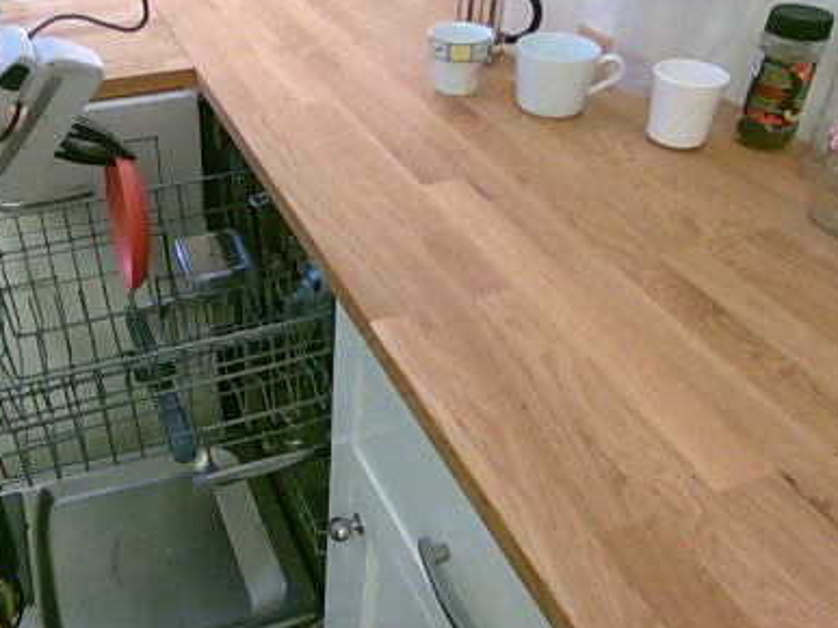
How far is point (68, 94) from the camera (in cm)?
90.9
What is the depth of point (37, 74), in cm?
86.7
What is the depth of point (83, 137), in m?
0.968
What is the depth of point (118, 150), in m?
1.008
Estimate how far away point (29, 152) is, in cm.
94.2
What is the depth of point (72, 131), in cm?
95.5
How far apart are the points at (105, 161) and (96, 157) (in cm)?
1.4
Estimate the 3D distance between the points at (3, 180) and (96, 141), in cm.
11.3
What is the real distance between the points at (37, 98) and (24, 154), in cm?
7.5
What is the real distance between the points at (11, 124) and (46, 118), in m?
0.040
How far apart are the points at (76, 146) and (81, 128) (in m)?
0.023
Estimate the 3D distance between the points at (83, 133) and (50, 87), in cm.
8.0
